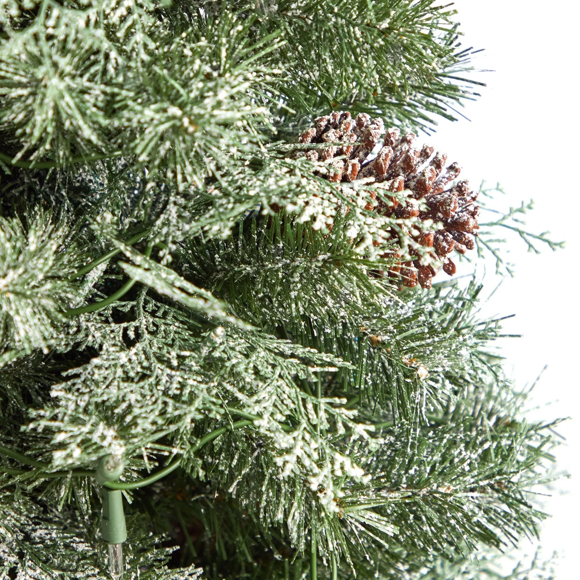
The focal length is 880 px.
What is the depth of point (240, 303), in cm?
27.7
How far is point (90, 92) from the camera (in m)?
0.213
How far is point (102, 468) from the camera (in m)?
0.242
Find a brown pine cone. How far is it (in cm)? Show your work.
Pixel: (401, 178)
Endpoints: (324, 116), (472, 248)
Size in the image = sqrt((472 - 324)^2 + (248 - 116)^2) = 198 px
Real size: about 6.2 cm
Depth = focal length * real size / size in the image = 880 * 6.2 / 198 = 27.6 cm
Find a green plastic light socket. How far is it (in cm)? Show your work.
Pixel: (112, 500)
Endpoints: (108, 455), (114, 543)
Size in the image = sqrt((114 - 108)^2 + (543 - 455)^2) = 88 px
Real size: about 2.6 cm
Depth = focal length * real size / size in the image = 880 * 2.6 / 88 = 26.0 cm
